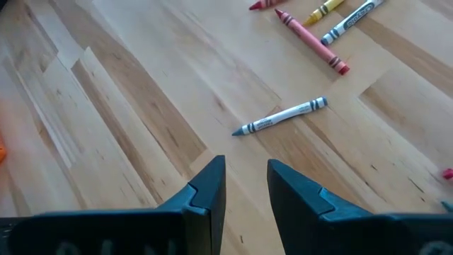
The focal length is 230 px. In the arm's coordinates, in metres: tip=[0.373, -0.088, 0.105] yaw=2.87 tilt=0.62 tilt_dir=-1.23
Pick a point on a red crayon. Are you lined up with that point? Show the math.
Red crayon: pixel (307, 37)
Going straight down, the gripper lands at: (288, 163)
Gap right in the picture ~ 0.022 m
Gap up in the picture ~ 0.114 m
Picture right, in the arm's axes = (cos(yaw), sin(yaw)) = (cos(2.87), sin(2.87)) = (-0.963, 0.268)
Picture up, in the arm's axes = (-sin(yaw), cos(yaw)) = (-0.268, -0.963)
Move = gap right * picture right + gap up * picture up = 0.022 * (-0.963, 0.268) + 0.114 * (-0.268, -0.963) = (-0.052, -0.104) m
Target = tip + move = (0.373, -0.088) + (-0.052, -0.104) = (0.321, -0.192) m
Distance to move = sqrt((-0.052)**2 + (-0.104)**2) = 0.116 m
Lined up (within 0.02 m)? 0.116 >= 0.02, so no
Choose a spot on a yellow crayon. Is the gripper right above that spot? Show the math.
Yellow crayon: pixel (320, 10)
Going straight down, the gripper lands at: (288, 163)
Gap right in the picture ~ 0.034 m
Gap up in the picture ~ 0.137 m
Picture right, in the arm's axes = (cos(yaw), sin(yaw)) = (cos(2.87), sin(2.87)) = (-0.963, 0.268)
Picture up, in the arm's axes = (-sin(yaw), cos(yaw)) = (-0.268, -0.963)
Move = gap right * picture right + gap up * picture up = 0.034 * (-0.963, 0.268) + 0.137 * (-0.268, -0.963) = (-0.069, -0.123) m
Target = tip + move = (0.373, -0.088) + (-0.069, -0.123) = (0.304, -0.211) m
Distance to move = sqrt((-0.069)**2 + (-0.123)**2) = 0.141 m
Lined up (within 0.02 m)? 0.141 >= 0.02, so no
